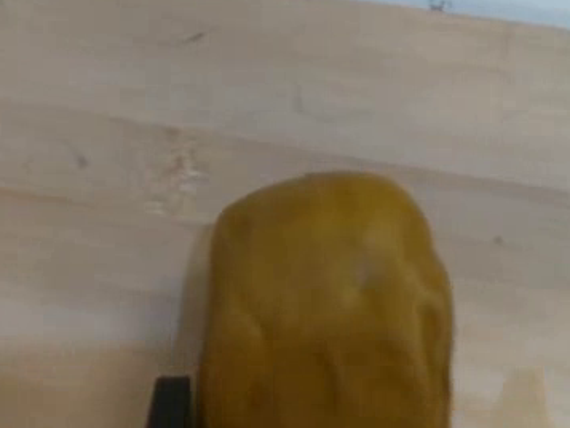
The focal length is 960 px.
Prompt: distance from camera to the surface at (2,40) in mm? A rough figure will do.
Response: 266

Prompt: Which has more distance from the camera: the brownish-yellow potato seen at (329,334) or the surface at (99,10)?
Response: surface at (99,10)

Prompt: depth of the surface at (170,208)
I need it in mm. A rough figure will do.
Response: 253

